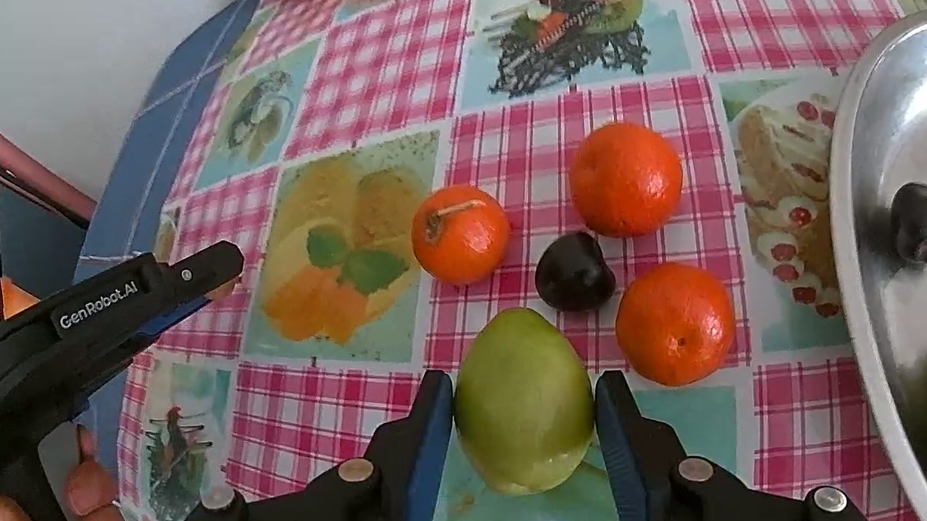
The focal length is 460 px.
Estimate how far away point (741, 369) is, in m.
0.137
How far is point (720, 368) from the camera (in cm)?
14.0
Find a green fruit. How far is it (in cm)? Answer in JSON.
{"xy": [523, 394], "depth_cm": 11.1}
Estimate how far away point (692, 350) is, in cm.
12.1
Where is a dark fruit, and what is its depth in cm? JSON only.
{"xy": [573, 279], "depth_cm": 15.0}
